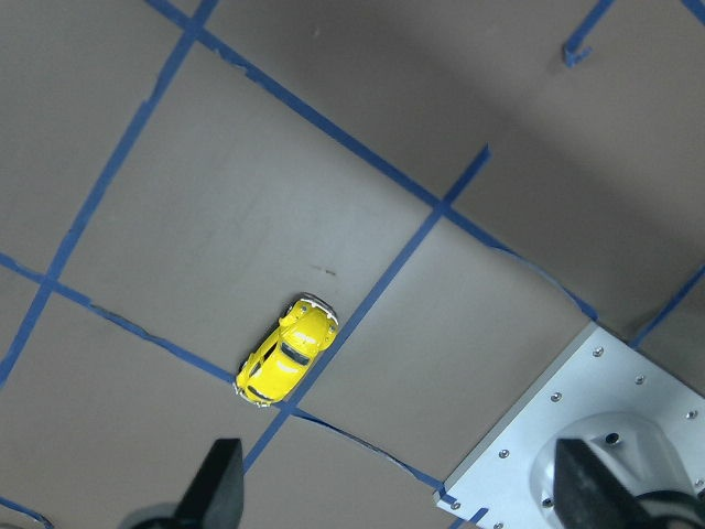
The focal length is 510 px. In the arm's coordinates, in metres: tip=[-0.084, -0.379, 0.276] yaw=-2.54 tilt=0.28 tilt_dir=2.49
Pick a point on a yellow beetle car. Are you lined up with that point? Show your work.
Yellow beetle car: at (306, 331)
Where the gripper would land: (339, 210)
Error right in the image ≈ -0.031 m
Error up in the image ≈ -0.099 m
Image right, in the arm's axes = (cos(yaw), sin(yaw)) = (cos(-2.54), sin(-2.54)) = (-0.824, -0.566)
Image up, in the arm's axes = (-sin(yaw), cos(yaw)) = (0.566, -0.824)
Move = error right × image right + error up × image up = -0.031 × (-0.824, -0.566) + (-0.099) × (0.566, -0.824) = (-0.030, 0.099) m
New position = tip + move = (-0.084, -0.379) + (-0.030, 0.099) = (-0.114, -0.280) m
Length of the move = √((-0.030)² + 0.099²) = 0.103 m
Lined up (within 0.02 m)? 0.103 ≥ 0.02, so no
